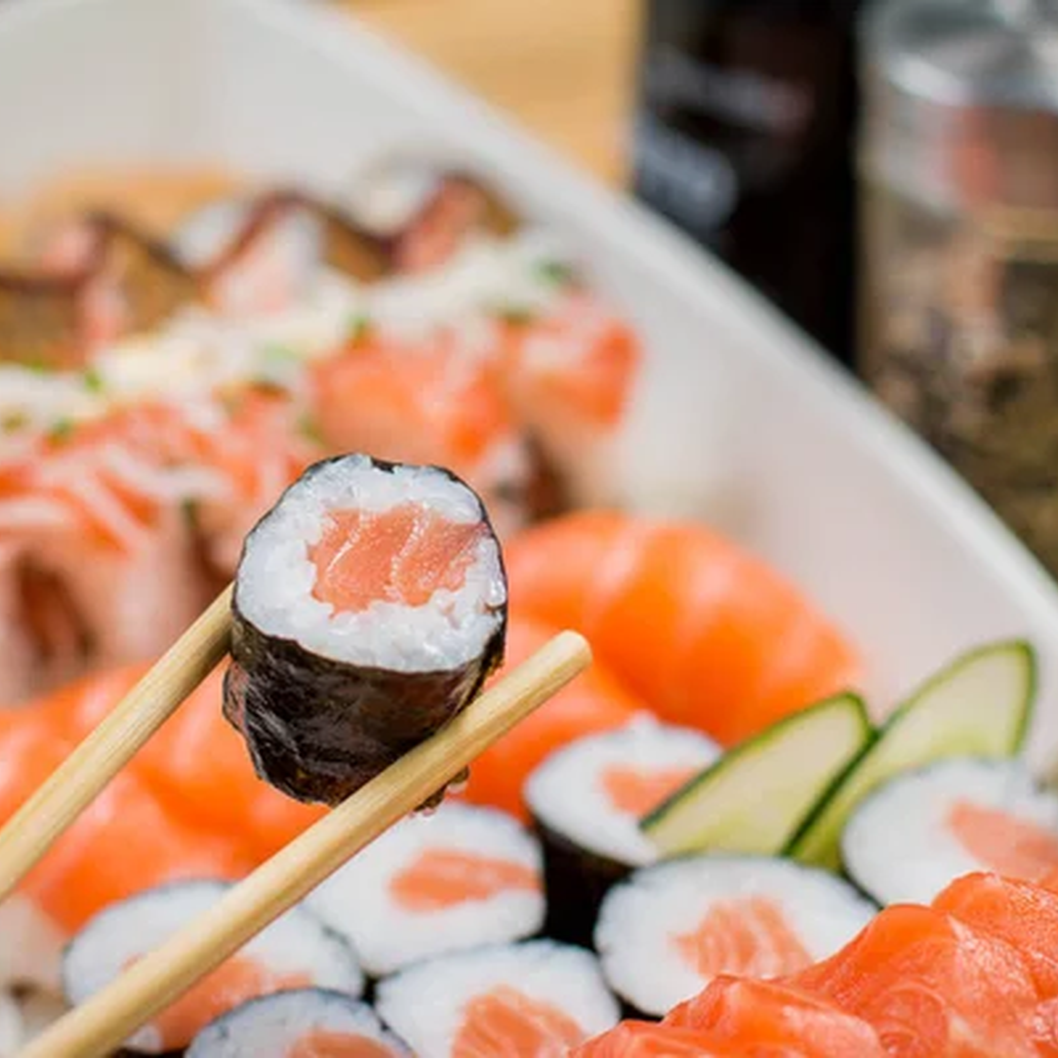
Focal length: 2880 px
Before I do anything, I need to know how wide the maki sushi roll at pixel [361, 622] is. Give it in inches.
Approx. 1.0 in.

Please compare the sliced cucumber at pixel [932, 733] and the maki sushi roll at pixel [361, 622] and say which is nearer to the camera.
The maki sushi roll.

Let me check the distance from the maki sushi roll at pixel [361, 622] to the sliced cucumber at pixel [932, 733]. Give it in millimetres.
Approx. 91 mm.

